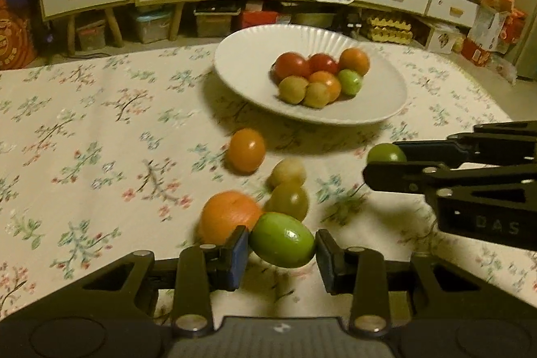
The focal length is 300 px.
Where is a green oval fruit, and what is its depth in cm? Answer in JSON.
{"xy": [280, 239], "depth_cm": 13.9}
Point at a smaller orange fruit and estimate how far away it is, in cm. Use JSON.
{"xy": [246, 151], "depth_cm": 23.0}
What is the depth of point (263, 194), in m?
0.228
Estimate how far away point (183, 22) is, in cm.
110.1
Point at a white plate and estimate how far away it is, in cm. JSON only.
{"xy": [244, 58], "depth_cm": 31.8}
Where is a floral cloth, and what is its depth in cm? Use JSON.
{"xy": [90, 162], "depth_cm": 21.8}
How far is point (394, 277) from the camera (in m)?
0.090
